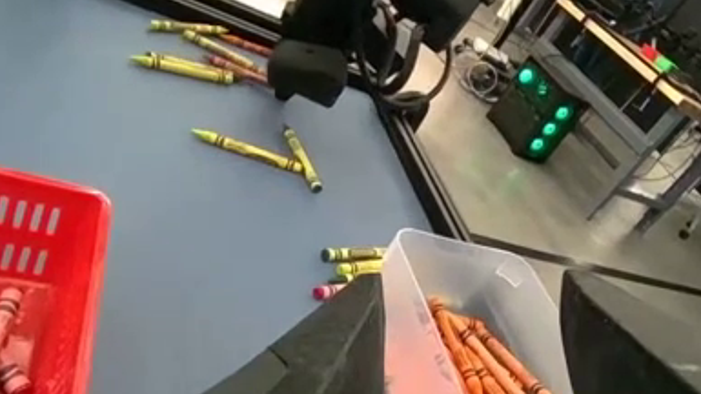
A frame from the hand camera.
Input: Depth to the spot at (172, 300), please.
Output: About 347 millimetres from the camera.
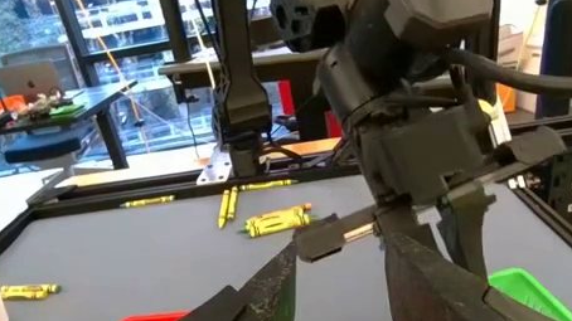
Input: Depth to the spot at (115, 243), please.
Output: About 560 millimetres from the camera.
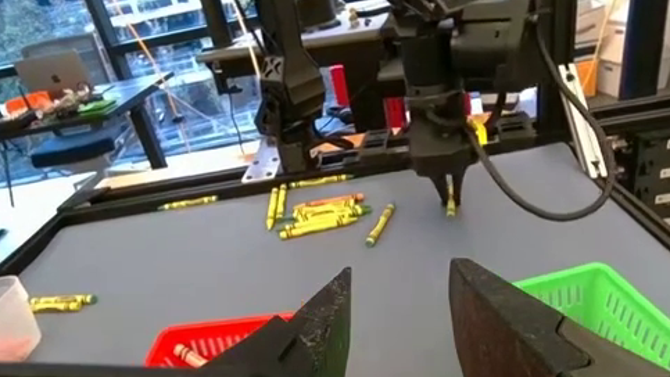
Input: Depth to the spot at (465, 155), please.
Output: About 413 millimetres from the camera.
